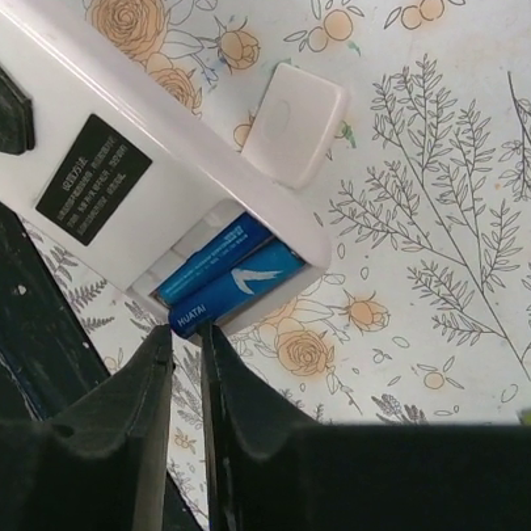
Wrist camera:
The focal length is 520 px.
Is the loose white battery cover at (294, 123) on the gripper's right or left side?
right
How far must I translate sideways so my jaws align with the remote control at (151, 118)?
0.7 centimetres left
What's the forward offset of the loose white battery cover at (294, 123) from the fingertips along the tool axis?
around 11.8 centimetres
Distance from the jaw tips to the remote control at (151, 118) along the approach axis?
around 1.5 centimetres
